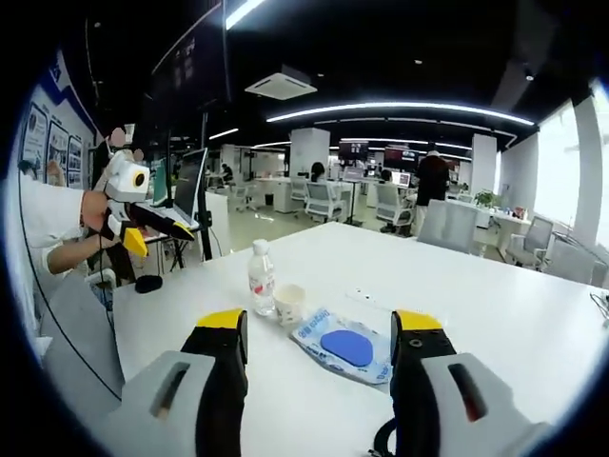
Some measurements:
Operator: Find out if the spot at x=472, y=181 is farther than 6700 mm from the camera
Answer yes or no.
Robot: No
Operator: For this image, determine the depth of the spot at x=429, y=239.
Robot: 1392 mm
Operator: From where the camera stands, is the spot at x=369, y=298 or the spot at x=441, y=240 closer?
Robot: The spot at x=369, y=298
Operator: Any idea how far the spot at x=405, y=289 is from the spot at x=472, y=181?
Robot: 5531 mm
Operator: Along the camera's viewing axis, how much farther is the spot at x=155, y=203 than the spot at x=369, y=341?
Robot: 688 mm
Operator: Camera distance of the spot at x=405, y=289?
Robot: 529 mm
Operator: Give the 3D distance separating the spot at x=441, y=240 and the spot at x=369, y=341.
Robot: 1319 mm
